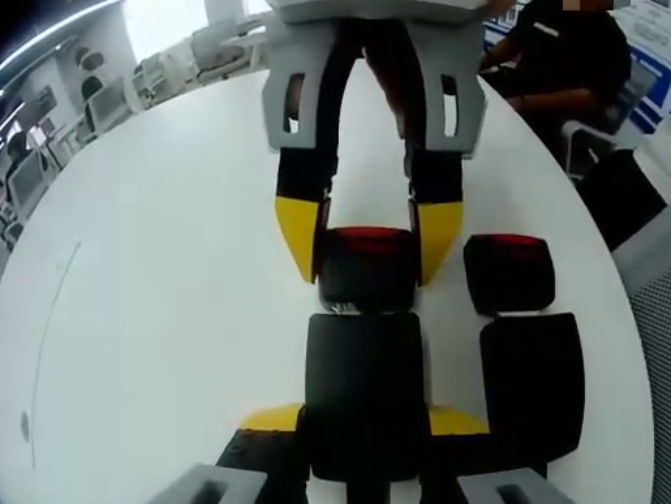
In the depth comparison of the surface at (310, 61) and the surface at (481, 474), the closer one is the surface at (481, 474).
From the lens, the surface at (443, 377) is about 0.12 m away.
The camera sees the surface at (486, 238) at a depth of 0.13 m.
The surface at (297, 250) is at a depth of 0.14 m.
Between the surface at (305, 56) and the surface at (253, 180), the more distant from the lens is the surface at (253, 180).
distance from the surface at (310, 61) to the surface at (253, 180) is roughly 0.14 m
